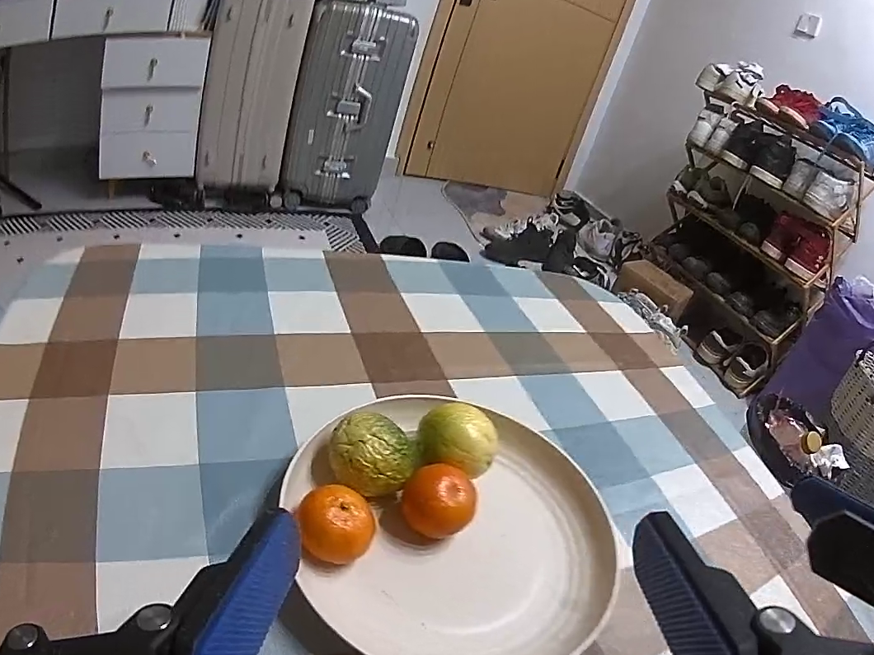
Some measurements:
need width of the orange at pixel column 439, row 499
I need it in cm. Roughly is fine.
5cm
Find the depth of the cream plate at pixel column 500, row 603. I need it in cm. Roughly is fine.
29cm
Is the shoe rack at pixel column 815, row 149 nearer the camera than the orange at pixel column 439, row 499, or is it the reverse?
the orange
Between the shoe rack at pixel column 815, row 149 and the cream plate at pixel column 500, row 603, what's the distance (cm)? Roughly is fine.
191cm
